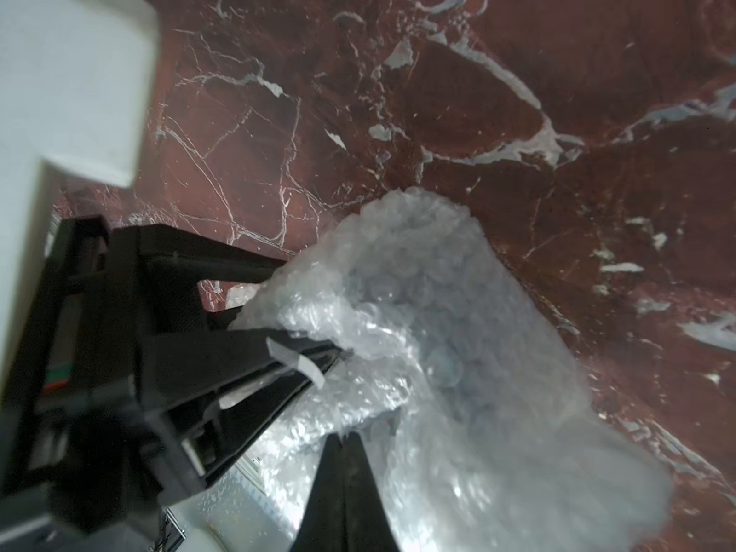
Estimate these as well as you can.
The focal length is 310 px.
What depth would a depth sensor at the camera report for the spot at (198, 137) (centimeters)? Return JSON. -> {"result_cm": 22.5}
What depth would a depth sensor at the camera report for the spot at (324, 69) (centimeters)? Return JSON. -> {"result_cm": 16.2}
What depth would a depth sensor at the camera report for the spot at (136, 411) (centimeters)? Return JSON. -> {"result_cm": 7.3}
What depth would a depth sensor at the camera report for the spot at (170, 85) (centimeters)? Return JSON. -> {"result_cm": 22.1}
What depth would a depth sensor at the camera report for the spot at (295, 129) (centimeters)? Return JSON. -> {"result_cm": 18.3}
